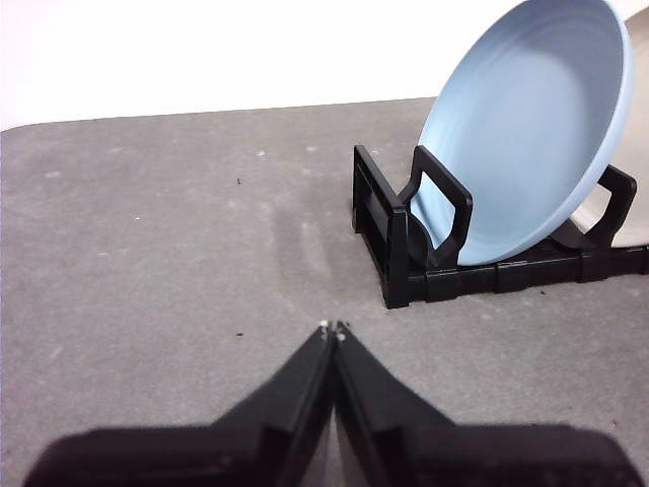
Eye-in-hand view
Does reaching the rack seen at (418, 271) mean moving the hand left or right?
Right
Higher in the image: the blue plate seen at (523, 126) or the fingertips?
The blue plate seen at (523, 126)
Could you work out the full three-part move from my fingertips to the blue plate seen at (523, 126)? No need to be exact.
14 centimetres right / 3 centimetres up / 24 centimetres forward
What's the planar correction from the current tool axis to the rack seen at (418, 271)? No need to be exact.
6 centimetres right / 6 centimetres down
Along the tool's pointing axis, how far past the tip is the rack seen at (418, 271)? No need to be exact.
18 centimetres
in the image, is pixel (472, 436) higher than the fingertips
No
